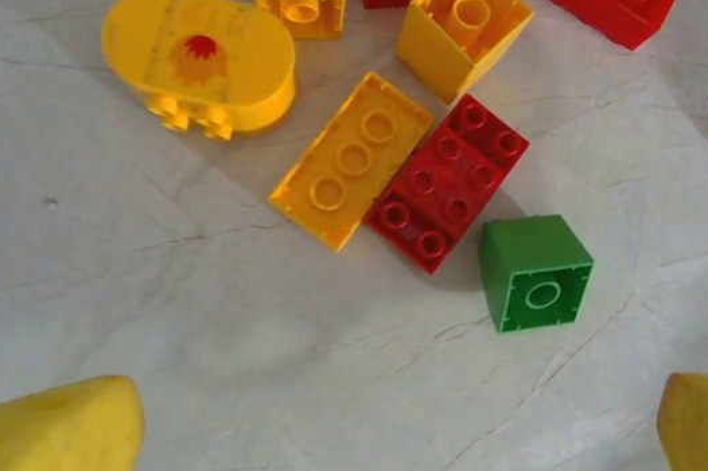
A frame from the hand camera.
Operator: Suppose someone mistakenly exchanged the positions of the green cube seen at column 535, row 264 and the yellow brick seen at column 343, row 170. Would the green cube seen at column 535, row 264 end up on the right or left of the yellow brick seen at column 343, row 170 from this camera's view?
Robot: left
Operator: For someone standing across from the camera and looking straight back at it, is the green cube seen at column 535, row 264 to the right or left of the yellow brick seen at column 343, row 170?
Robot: left
